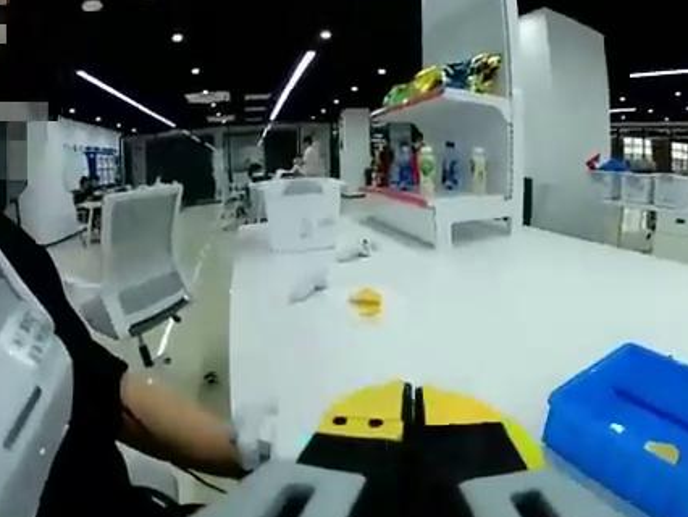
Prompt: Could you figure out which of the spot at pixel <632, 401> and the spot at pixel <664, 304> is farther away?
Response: spot at pixel <664, 304>

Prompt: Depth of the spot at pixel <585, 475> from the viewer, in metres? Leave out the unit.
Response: 0.23

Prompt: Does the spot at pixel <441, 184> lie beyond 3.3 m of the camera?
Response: No

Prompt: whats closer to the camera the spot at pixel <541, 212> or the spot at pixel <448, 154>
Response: spot at pixel <448, 154>

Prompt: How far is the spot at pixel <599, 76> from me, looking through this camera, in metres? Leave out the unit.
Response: 2.37

